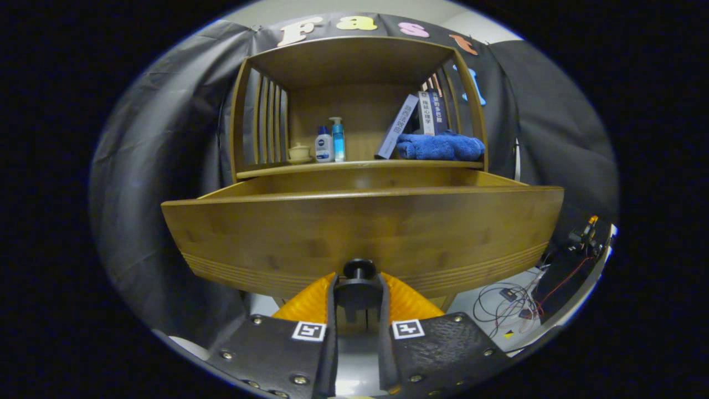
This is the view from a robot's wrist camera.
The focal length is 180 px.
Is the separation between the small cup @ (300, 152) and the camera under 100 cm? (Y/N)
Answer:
Y.
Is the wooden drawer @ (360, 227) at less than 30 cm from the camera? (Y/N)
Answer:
Y.
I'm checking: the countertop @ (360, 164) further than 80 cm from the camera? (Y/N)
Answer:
N.
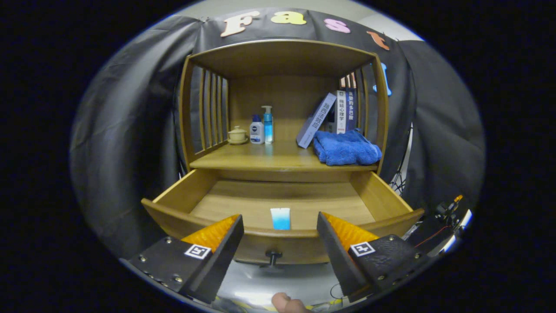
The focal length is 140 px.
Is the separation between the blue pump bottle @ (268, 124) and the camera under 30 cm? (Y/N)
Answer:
N.
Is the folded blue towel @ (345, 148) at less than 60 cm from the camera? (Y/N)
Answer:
Y.
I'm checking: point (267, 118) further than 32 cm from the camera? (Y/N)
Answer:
Y.
